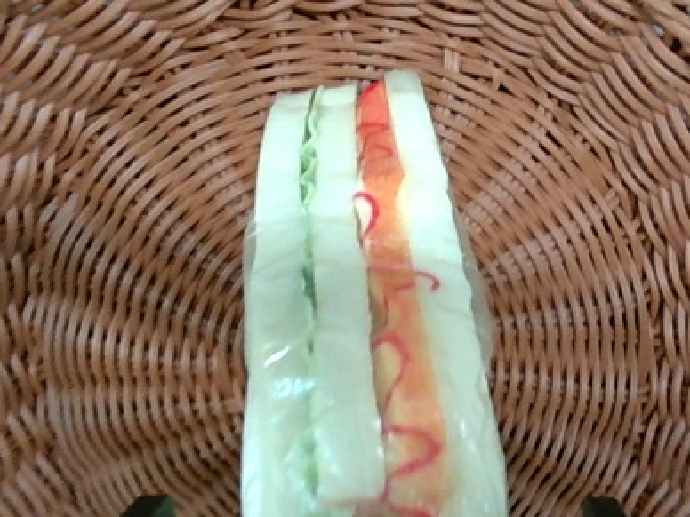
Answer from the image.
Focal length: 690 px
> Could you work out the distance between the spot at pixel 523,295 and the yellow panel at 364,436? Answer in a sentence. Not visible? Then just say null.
null
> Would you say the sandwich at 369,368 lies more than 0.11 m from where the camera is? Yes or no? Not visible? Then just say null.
yes
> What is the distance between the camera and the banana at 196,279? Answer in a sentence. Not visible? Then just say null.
null
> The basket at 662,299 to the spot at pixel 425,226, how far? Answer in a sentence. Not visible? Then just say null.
The straight-line distance between the basket at 662,299 and the spot at pixel 425,226 is 0.114 m.
